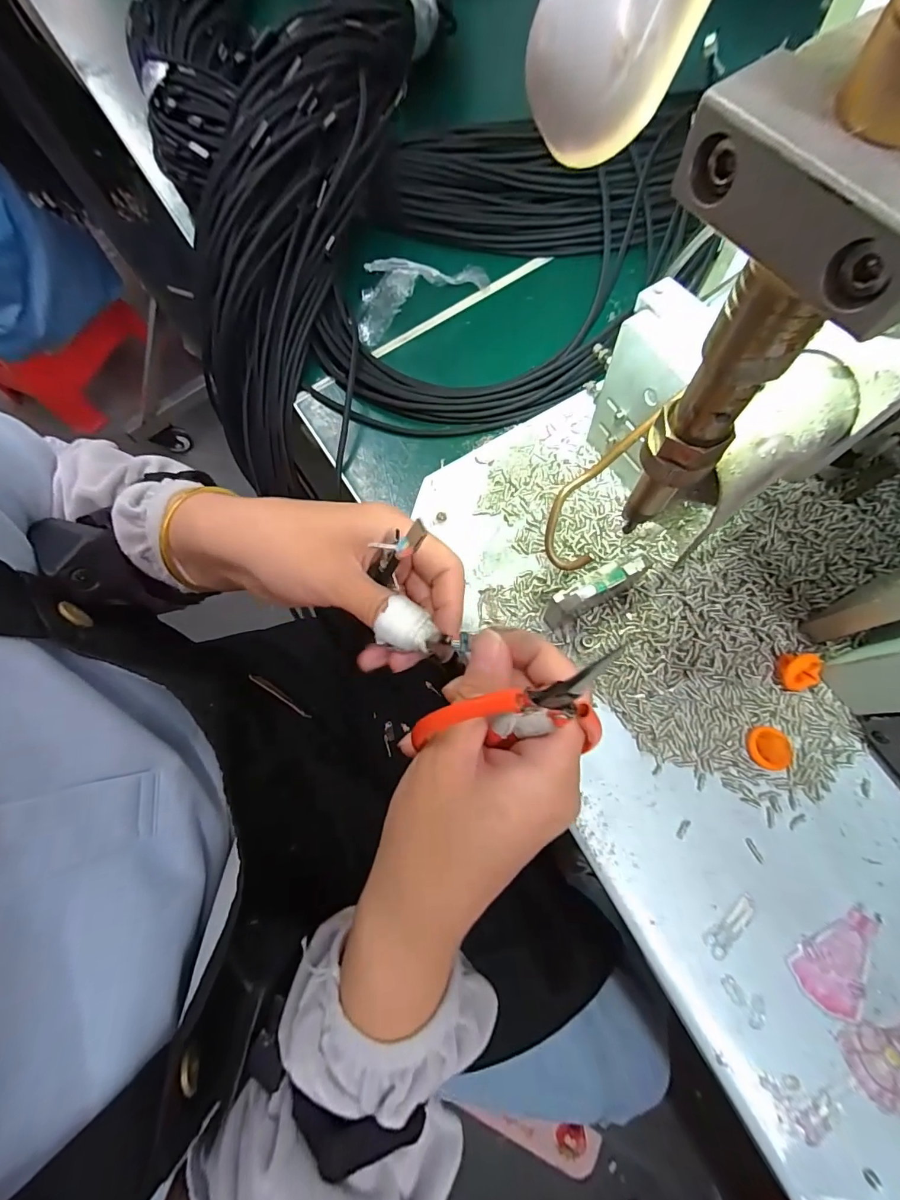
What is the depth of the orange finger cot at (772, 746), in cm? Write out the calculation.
Endpoints: (745, 748), (792, 748)
Physical size ≈ 2.3 cm
Size in pixels = 792 - 745 = 47 px
Focal length ≈ 450 px
Distance from the camera = focal length * physical size / size in pixels = 450 * 2.3 / 47 = 22.0 cm
